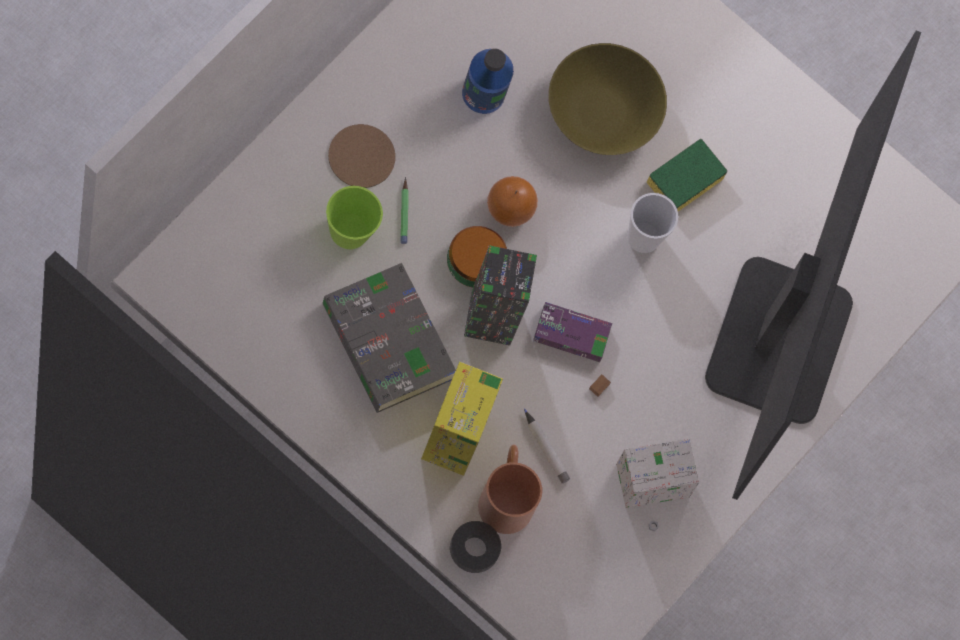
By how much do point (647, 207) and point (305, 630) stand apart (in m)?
0.784

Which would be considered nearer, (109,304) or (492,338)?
(109,304)

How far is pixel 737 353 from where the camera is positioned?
18.014 feet

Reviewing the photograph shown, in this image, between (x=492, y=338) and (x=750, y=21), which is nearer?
(x=492, y=338)

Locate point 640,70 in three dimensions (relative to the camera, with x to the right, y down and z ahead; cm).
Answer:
(23.4, -36.4, 558.6)

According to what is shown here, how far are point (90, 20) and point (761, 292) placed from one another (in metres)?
1.453

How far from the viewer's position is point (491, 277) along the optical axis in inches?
207.99

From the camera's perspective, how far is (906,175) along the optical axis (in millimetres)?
5623

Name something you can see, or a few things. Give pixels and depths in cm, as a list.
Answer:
- coaster (361, 155): 552.0 cm
- cup (353, 216): 548.9 cm

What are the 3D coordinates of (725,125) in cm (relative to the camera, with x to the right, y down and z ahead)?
(36.0, -28.5, 561.2)

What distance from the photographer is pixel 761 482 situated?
5444mm

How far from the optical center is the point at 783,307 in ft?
17.451

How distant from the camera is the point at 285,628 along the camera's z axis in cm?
559.8

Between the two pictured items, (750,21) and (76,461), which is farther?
(750,21)

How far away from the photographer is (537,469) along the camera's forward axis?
540.8 centimetres

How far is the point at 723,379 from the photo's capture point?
215.57 inches

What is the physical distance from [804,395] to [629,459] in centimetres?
30.2

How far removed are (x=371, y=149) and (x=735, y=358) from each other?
0.605 metres
